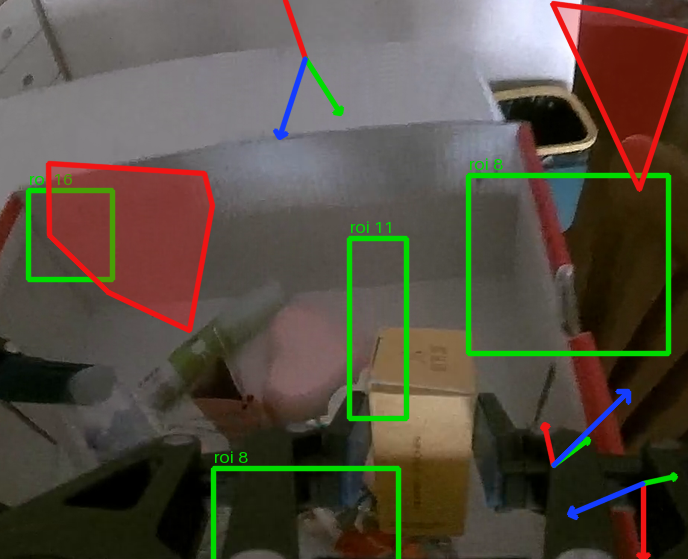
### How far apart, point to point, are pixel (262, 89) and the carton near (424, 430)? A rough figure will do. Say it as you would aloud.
Forty-one centimetres

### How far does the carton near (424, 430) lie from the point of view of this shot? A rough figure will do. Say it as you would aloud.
Twelve centimetres

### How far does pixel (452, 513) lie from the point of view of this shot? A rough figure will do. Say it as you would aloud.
Fourteen centimetres

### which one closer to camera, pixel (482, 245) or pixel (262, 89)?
Pixel (482, 245)

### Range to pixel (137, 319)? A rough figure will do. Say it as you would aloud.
Thirty-two centimetres

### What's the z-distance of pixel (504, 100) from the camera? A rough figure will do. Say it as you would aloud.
One hundred fifteen centimetres

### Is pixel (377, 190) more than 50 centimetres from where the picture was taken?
No

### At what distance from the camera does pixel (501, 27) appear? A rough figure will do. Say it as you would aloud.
One hundred eight centimetres

